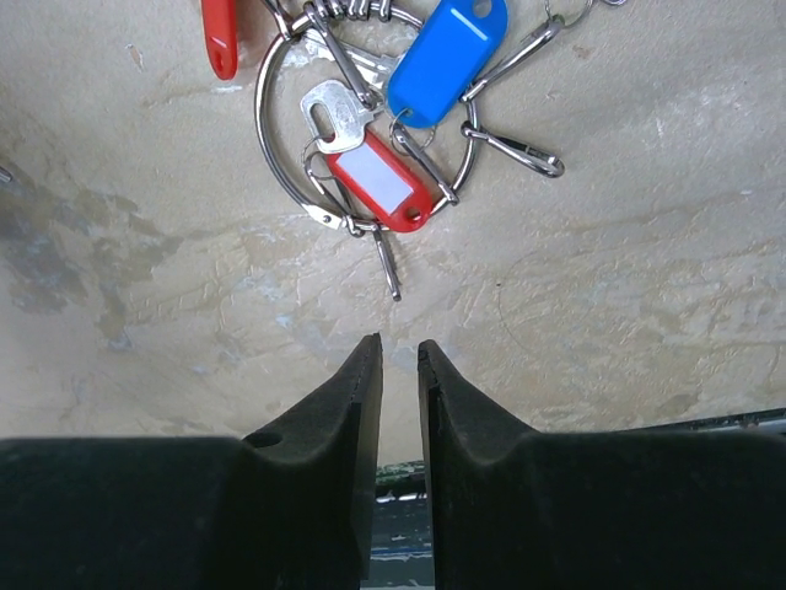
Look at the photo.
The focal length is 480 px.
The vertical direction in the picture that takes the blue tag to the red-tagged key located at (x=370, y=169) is down.
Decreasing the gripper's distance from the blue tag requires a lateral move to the right.
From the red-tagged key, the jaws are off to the right as seen in the photo.
